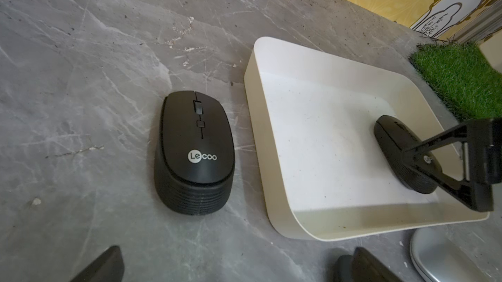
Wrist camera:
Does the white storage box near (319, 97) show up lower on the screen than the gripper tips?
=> No.
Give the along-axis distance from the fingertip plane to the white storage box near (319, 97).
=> 0.225m from the fingertips.
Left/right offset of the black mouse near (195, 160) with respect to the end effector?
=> It comes to 0.025m to the left.
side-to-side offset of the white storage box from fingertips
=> That's 0.112m to the right.
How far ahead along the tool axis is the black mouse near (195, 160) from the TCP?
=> Roughly 0.071m ahead of the tips.
